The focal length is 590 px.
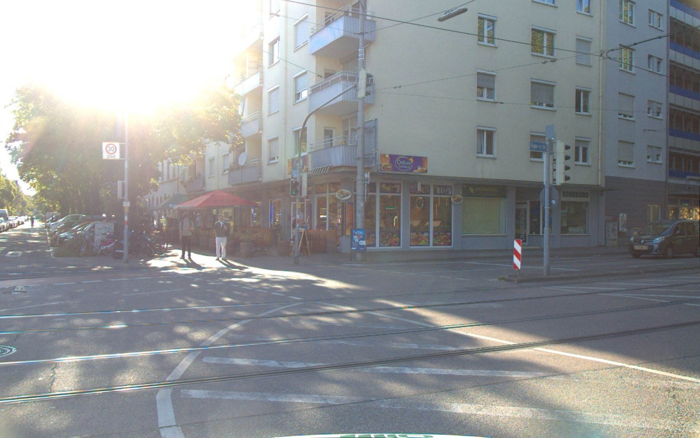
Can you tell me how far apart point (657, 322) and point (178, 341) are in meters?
7.27

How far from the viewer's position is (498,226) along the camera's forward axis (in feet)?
103

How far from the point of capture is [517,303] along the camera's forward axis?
11.4 m

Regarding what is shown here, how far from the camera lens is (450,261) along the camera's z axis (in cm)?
2484

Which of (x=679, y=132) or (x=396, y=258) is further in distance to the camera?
(x=679, y=132)

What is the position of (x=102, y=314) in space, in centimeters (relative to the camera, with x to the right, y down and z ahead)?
(-426, 159, 992)

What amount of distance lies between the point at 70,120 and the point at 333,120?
11839 mm

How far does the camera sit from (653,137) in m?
37.9

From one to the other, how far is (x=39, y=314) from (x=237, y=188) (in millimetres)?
25904

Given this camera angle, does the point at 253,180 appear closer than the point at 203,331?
No

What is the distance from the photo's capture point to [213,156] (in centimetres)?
4580

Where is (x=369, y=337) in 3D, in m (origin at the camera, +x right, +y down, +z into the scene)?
(0.19, 1.60, 8.09)

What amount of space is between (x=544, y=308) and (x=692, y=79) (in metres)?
41.8

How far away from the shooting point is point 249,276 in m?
17.1

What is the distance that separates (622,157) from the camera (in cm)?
3574

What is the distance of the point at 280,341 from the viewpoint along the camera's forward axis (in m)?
7.76

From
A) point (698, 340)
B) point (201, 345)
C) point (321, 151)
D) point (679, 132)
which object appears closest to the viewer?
point (201, 345)

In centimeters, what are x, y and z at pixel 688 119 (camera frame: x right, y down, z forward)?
(2537, -698, 4495)

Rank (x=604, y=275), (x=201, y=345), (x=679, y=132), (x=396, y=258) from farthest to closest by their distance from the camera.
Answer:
(x=679, y=132)
(x=396, y=258)
(x=604, y=275)
(x=201, y=345)

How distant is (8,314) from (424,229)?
20634 millimetres

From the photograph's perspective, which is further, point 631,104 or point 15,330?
point 631,104

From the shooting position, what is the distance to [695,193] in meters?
38.4

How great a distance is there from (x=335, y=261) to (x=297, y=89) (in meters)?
11.4
